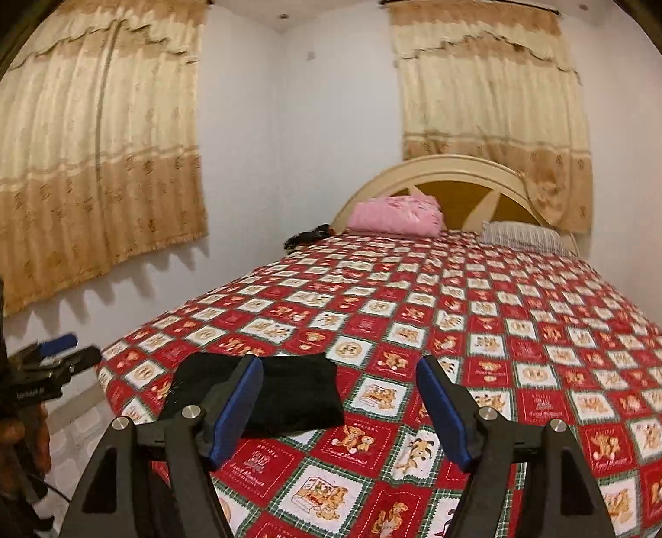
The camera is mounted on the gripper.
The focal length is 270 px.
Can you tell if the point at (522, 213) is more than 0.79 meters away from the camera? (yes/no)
Yes.

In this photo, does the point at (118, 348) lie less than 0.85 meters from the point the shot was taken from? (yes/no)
Yes.

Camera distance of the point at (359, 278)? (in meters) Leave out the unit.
0.93

